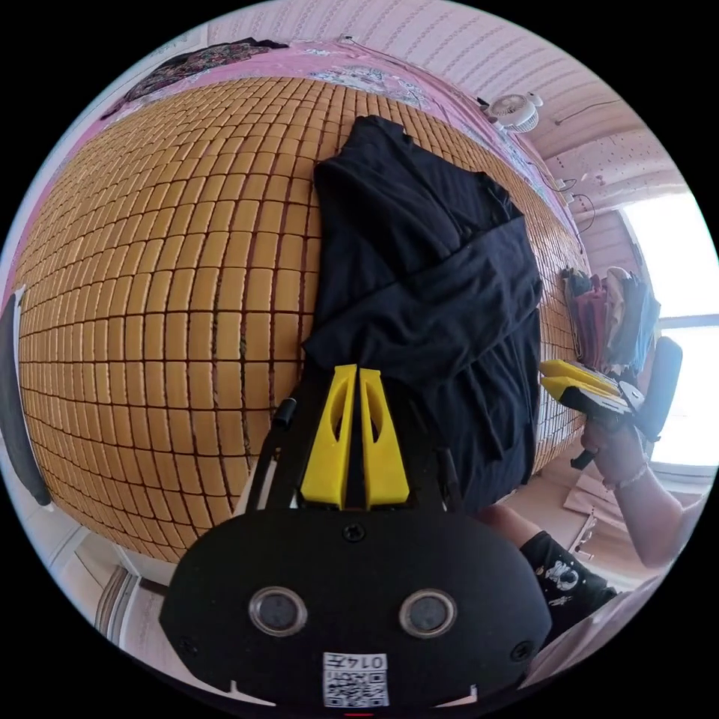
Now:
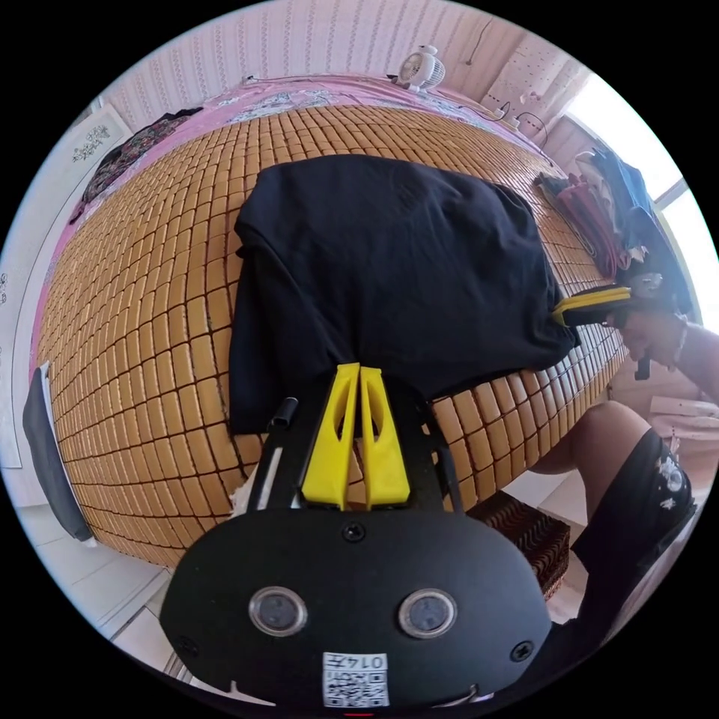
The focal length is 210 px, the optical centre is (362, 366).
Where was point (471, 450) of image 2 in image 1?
hidden
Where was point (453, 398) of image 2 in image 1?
hidden
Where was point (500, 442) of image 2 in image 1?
hidden
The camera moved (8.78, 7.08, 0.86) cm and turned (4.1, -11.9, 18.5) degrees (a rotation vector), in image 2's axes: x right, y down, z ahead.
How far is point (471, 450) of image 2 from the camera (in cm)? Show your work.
Match in image 1: hidden, so can't triangulate
Estimated depth ≈ 19.1 cm
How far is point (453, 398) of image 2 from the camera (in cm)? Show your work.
Match in image 1: hidden, so can't triangulate
Estimated depth ≈ 19.8 cm
